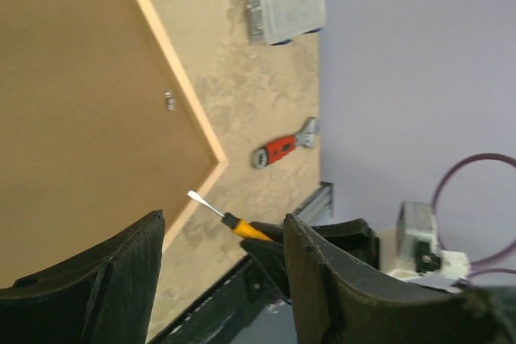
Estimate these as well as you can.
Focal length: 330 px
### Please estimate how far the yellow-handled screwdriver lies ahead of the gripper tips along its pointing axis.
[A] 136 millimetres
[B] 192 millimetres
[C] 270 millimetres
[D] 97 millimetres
[D] 97 millimetres

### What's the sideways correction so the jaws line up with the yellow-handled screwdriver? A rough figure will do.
Right: 4 millimetres.

